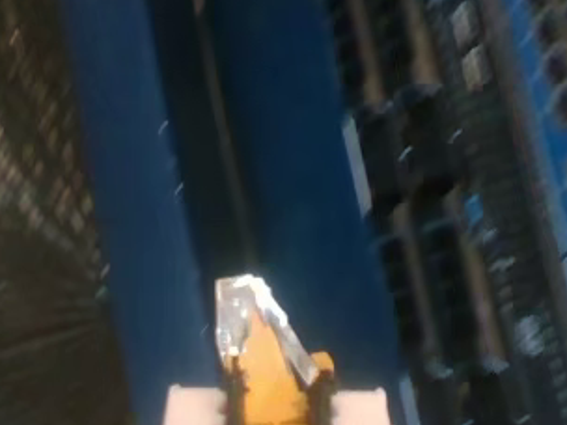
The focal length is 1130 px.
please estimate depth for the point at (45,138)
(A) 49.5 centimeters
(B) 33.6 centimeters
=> A
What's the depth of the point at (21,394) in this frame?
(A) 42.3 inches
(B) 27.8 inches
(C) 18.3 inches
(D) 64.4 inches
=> C
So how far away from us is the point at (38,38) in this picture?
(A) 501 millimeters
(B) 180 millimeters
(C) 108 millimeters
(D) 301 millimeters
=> A
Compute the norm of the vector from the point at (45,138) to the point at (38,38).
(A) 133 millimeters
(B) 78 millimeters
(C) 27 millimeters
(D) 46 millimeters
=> D
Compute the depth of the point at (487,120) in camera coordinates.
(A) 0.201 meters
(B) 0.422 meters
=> B
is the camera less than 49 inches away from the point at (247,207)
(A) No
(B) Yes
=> B
